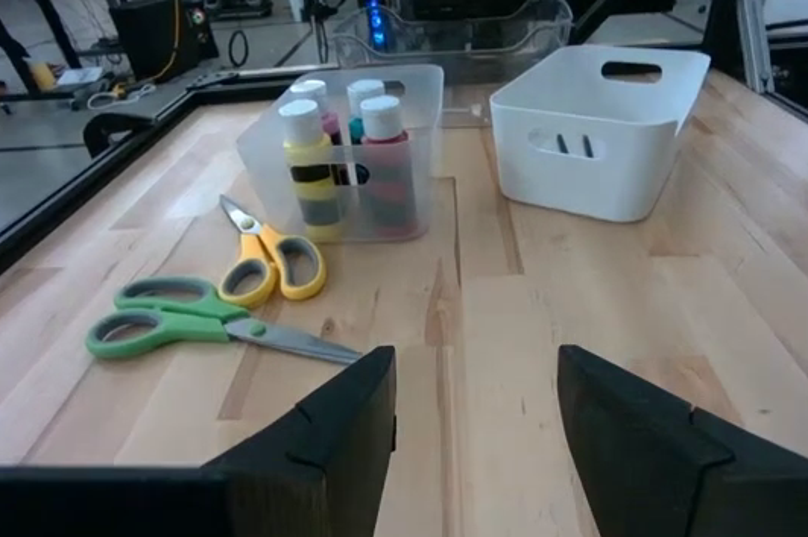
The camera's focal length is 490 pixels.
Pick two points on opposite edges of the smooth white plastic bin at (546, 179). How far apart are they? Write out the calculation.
Actual size ~ 13.0 cm
Edge pixels: (493, 124), (678, 138)
Size in the image = sqrt((678 - 493)**2 + (138 - 124)**2) = 186 px
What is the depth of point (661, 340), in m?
0.278
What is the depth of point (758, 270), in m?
0.317
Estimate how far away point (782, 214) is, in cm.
36.6
